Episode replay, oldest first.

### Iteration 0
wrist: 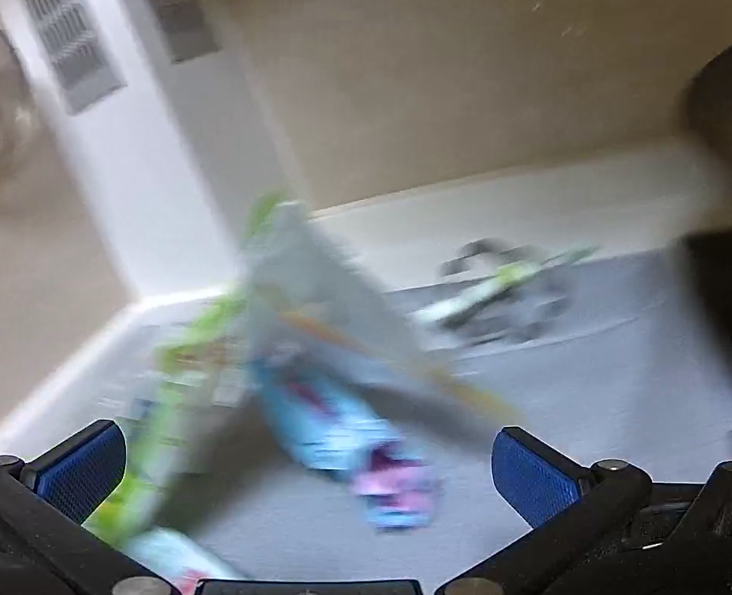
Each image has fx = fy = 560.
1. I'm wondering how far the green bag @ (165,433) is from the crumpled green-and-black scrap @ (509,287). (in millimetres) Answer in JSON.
{"result_mm": 242}
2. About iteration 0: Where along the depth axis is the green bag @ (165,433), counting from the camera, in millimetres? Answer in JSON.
{"result_mm": 228}
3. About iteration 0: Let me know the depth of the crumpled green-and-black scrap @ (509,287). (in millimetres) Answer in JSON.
{"result_mm": 371}

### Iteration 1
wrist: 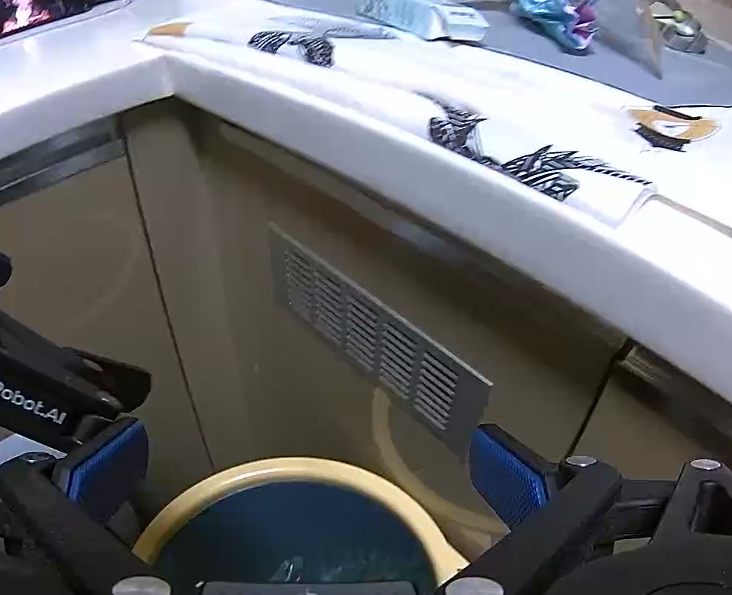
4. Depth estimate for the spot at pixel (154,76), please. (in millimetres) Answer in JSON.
{"result_mm": 414}
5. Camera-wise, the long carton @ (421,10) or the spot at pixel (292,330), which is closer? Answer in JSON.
{"result": "long carton @ (421,10)"}
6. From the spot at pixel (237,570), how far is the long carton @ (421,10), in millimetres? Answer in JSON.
{"result_mm": 575}

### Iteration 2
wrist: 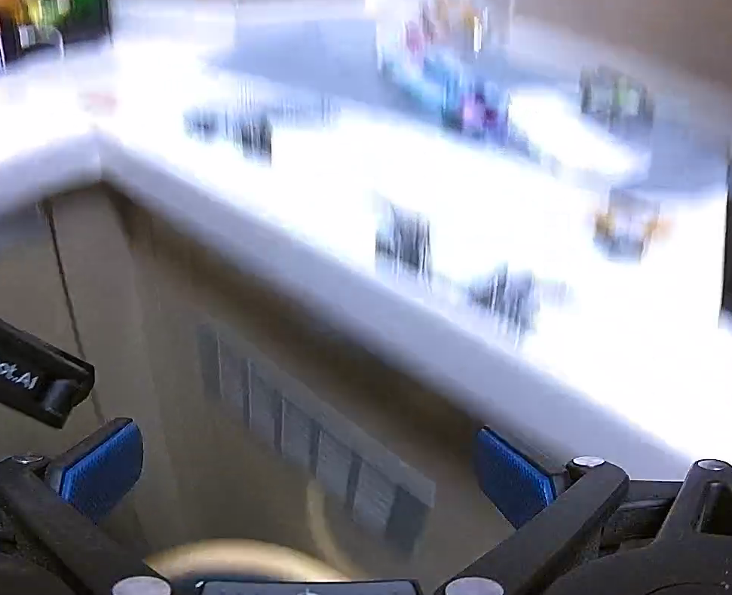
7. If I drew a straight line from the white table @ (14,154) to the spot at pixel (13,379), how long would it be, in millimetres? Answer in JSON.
{"result_mm": 274}
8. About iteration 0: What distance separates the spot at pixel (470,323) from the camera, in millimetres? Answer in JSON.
{"result_mm": 369}
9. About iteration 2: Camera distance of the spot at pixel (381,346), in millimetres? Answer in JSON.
{"result_mm": 254}
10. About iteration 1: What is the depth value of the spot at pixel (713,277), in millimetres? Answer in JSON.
{"result_mm": 177}
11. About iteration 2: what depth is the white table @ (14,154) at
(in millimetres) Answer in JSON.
{"result_mm": 349}
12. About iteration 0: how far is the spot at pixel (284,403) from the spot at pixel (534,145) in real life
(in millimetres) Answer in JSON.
{"result_mm": 333}
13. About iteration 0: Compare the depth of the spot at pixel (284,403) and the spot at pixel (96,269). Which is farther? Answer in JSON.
{"result": "spot at pixel (96,269)"}
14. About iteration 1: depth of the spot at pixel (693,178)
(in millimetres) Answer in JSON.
{"result_mm": 220}
